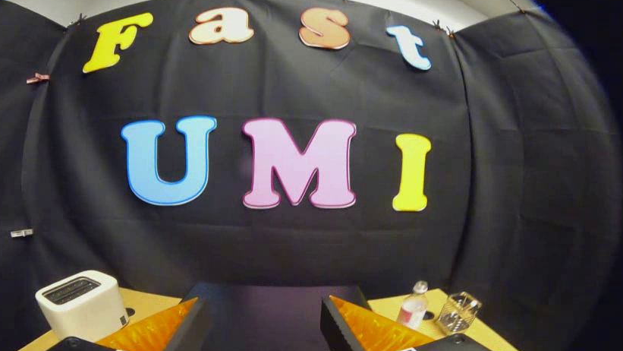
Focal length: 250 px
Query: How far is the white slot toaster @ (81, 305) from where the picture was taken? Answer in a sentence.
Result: Judging by eye, the white slot toaster @ (81, 305) is 25.5 cm from the camera.
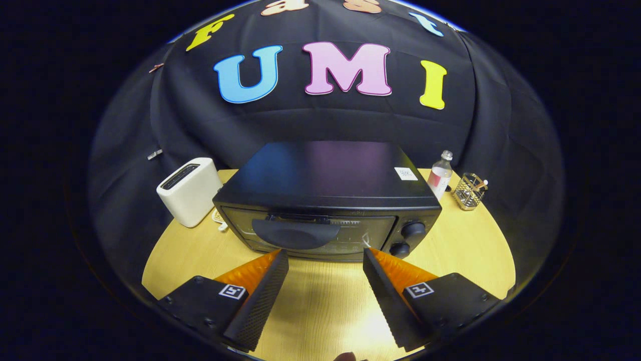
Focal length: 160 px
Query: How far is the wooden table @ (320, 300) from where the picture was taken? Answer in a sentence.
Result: Judging by eye, the wooden table @ (320, 300) is 23.0 cm from the camera.
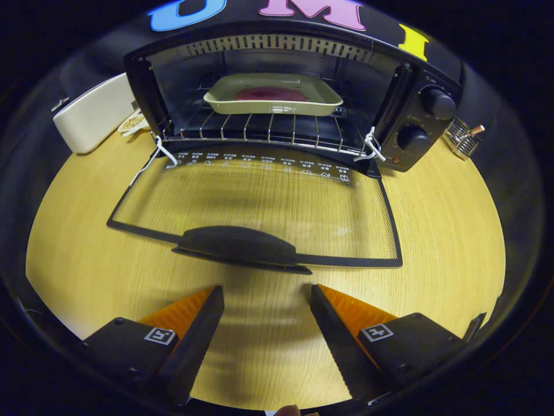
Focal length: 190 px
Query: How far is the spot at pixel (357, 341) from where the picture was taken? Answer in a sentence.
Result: Judging by eye, the spot at pixel (357, 341) is 6.2 cm from the camera.
